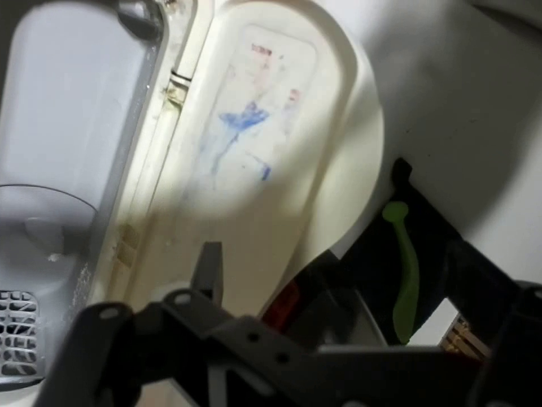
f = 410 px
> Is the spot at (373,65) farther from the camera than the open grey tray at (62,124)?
Yes.
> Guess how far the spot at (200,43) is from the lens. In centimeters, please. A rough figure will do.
21 centimeters.
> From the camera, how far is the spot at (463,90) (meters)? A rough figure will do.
0.32 meters.
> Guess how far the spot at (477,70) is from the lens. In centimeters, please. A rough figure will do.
32 centimeters.
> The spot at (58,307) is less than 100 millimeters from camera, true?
No.
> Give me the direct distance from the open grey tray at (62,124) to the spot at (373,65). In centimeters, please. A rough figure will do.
20 centimeters.
